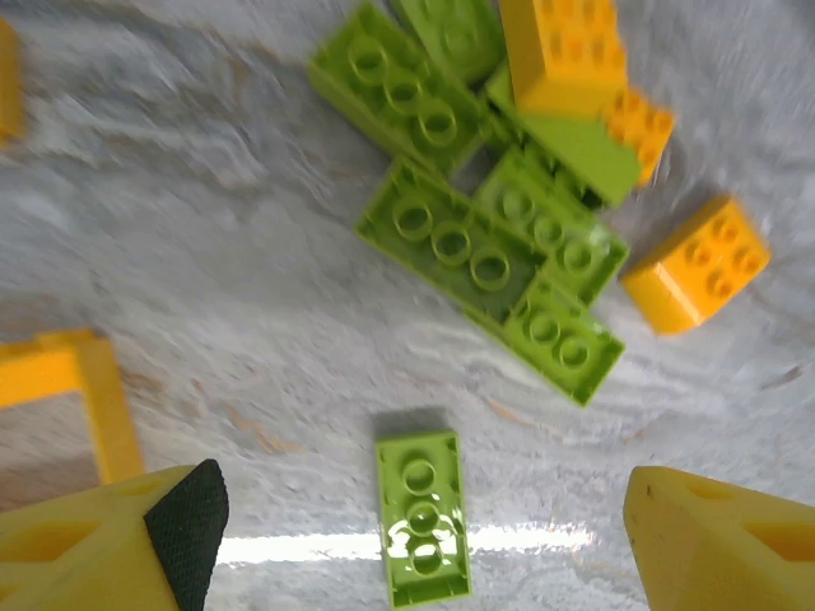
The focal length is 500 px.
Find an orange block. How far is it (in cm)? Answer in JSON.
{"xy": [698, 260], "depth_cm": 20.0}
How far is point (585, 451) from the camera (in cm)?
21.3
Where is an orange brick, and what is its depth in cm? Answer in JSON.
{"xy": [560, 51], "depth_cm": 15.3}
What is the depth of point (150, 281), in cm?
18.2
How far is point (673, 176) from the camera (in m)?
0.220
